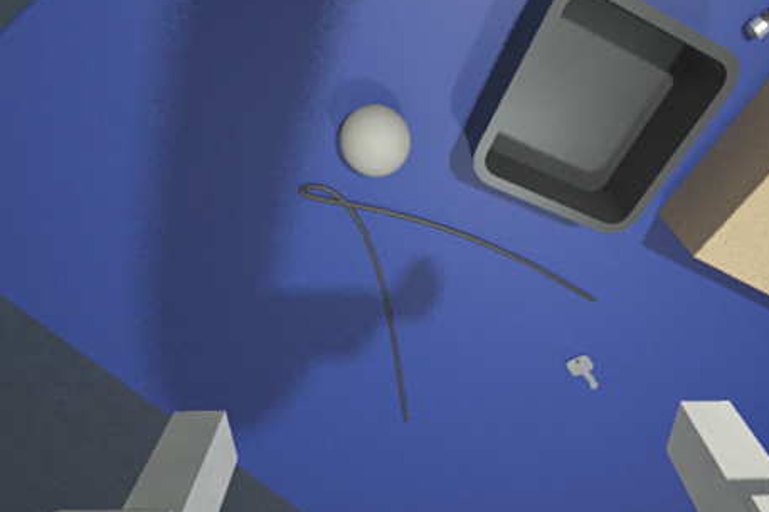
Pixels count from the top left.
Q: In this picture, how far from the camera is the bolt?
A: That's 12.9 in.
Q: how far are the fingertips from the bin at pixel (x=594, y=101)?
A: That's about 11.5 in.
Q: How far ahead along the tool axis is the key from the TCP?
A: 11.3 in or so.
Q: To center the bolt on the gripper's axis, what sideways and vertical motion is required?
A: The move is 8.0 in right and 2.7 in up.
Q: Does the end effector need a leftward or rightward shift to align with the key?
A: I'd say right.
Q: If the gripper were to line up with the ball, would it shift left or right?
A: Looks like left.
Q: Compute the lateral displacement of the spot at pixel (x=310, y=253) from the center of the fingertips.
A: I'd say 3.7 in left.
